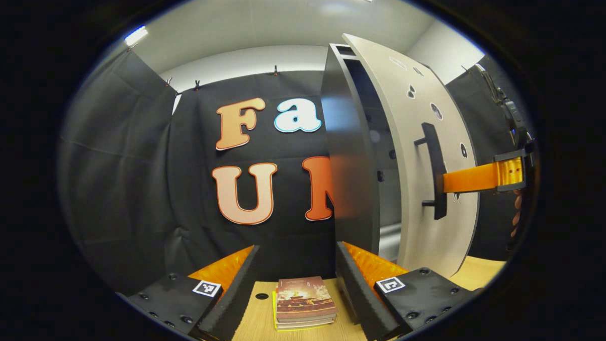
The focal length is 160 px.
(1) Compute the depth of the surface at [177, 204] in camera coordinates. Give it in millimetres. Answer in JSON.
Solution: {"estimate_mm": 628}
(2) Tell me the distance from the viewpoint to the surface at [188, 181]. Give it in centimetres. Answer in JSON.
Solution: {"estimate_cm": 68.3}
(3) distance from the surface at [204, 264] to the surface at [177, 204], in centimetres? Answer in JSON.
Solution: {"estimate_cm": 40.4}
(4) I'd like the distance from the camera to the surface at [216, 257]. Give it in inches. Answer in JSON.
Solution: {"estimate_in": 25.8}
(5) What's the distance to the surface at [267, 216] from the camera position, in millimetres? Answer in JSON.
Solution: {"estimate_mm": 686}
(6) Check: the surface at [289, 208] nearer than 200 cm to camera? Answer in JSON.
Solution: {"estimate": true}
